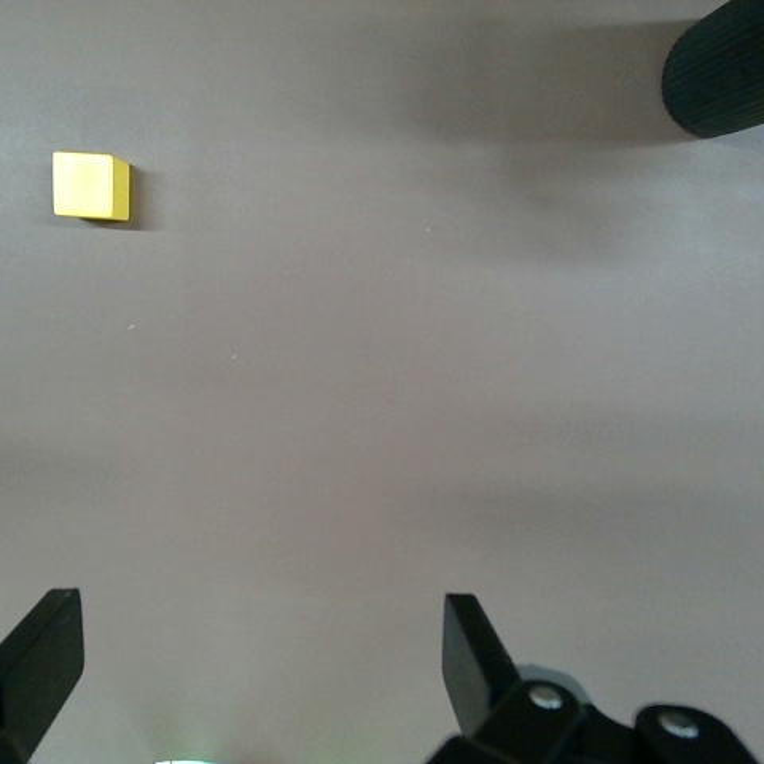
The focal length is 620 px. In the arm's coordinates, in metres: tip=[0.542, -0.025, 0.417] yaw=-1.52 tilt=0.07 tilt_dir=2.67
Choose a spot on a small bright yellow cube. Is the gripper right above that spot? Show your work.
Small bright yellow cube: at (91, 182)
Spot straight below the gripper: (308, 370)
Error right in the image ~ -0.175 m
Error up in the image ~ 0.165 m
Image right, in the arm's axes = (cos(yaw), sin(yaw)) = (cos(-1.52), sin(-1.52)) = (0.051, -0.999)
Image up, in the arm's axes = (-sin(yaw), cos(yaw)) = (0.999, 0.051)
Move = error right * image right + error up * image up = -0.175 * (0.051, -0.999) + 0.165 * (0.999, 0.051) = (0.156, 0.183) m
New position = tip + move = (0.542, -0.025) + (0.156, 0.183) = (0.698, 0.158) m
Length of the move = sqrt(0.156**2 + 0.183**2) = 0.240 m
Lined up (within 0.02 m)? 0.240 >= 0.02, so no
